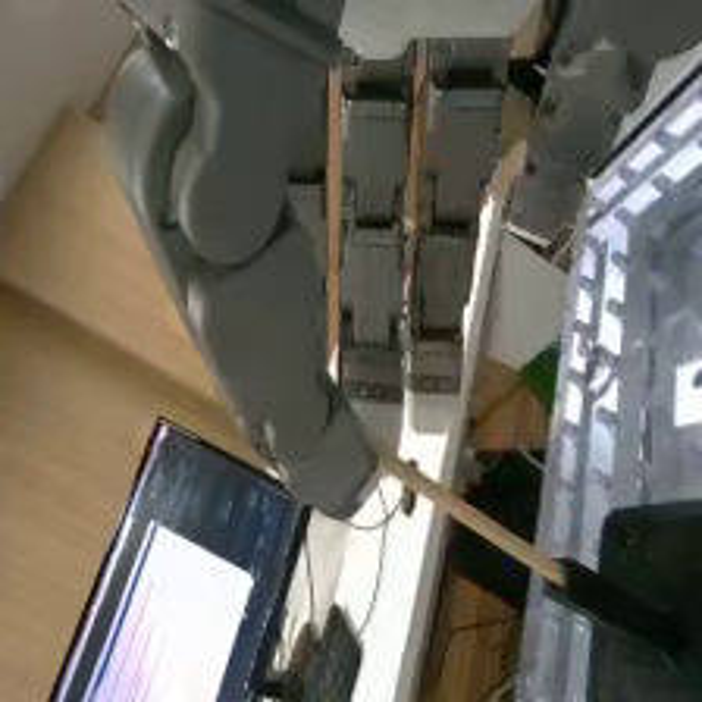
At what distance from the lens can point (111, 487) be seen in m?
2.320

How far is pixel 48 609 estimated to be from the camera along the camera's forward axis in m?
2.196

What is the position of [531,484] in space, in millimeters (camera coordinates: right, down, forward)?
(313, 181, 763)

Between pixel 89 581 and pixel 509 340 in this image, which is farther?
pixel 89 581

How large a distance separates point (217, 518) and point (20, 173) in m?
2.295

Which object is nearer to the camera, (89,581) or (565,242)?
(565,242)

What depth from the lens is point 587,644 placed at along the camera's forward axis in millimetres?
187

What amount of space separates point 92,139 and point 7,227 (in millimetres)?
560

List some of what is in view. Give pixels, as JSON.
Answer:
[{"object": "chopstick", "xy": [477, 521]}]

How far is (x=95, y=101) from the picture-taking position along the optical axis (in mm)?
2666

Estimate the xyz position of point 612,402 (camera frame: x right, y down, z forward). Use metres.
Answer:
(0.132, 0.021, 0.219)

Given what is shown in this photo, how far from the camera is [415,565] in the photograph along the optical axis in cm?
50.7

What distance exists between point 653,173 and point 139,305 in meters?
2.479

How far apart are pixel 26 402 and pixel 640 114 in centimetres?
284.5

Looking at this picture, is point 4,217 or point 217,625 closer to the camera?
point 217,625

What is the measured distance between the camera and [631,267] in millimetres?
236

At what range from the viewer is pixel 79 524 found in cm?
227.1

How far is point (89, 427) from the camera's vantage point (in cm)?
233.8
